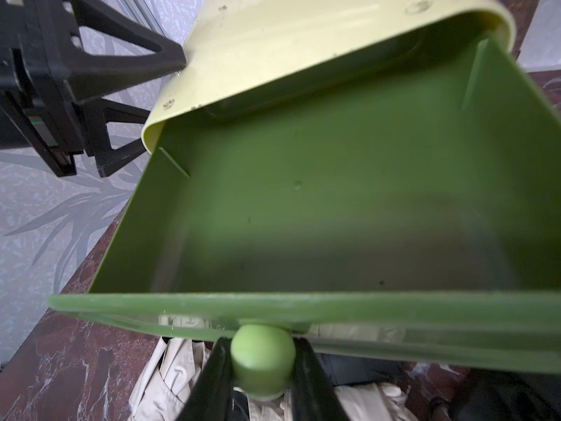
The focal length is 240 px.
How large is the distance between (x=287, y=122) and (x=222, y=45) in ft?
0.221

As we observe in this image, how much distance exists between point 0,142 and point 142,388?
0.230 metres

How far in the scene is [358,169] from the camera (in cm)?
13.9

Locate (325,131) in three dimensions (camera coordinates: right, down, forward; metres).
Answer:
(0.029, -0.049, 0.160)

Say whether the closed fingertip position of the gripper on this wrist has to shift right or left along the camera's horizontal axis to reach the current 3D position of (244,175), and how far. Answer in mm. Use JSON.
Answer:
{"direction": "left", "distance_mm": 19}

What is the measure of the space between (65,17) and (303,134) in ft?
0.482

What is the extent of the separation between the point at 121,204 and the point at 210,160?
0.522 metres

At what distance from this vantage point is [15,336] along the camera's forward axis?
0.435 meters

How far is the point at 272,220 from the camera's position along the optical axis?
14.5 cm

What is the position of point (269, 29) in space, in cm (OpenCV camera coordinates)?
(-0.7, -10.7, 15.0)

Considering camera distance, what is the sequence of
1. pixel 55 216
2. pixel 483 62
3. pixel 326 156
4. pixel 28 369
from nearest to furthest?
1. pixel 483 62
2. pixel 326 156
3. pixel 28 369
4. pixel 55 216

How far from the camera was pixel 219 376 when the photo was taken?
69 millimetres

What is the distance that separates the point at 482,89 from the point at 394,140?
38mm

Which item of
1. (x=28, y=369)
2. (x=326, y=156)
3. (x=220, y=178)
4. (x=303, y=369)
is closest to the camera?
(x=303, y=369)

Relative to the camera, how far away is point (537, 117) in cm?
8.9

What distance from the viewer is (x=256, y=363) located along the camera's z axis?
7.1 cm

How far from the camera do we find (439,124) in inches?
5.07

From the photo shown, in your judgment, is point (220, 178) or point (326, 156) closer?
point (326, 156)

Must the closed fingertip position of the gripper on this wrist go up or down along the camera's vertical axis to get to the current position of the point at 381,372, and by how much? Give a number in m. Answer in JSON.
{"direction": "down", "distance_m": 0.070}

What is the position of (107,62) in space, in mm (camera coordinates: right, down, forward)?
(-97, -78, 125)

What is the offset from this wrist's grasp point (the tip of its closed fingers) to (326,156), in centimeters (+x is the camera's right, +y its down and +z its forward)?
(3.6, -8.3, 5.7)

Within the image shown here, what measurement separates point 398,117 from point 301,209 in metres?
0.075

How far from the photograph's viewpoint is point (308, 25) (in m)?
0.135

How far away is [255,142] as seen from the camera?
0.179 m

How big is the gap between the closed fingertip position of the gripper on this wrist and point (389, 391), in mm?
151

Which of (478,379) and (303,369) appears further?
(478,379)

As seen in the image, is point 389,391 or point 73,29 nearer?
point 73,29
